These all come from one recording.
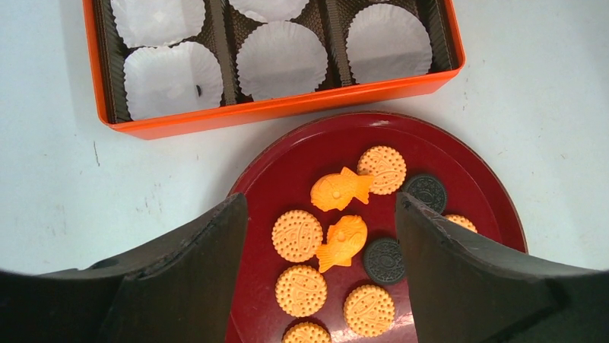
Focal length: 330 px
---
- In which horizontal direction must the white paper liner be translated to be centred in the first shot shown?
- Right
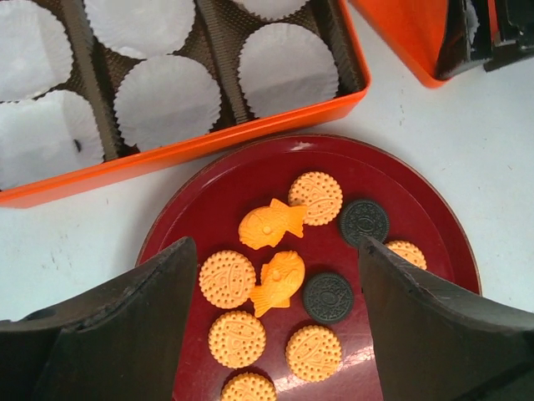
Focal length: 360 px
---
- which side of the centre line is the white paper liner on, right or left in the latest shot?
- Left
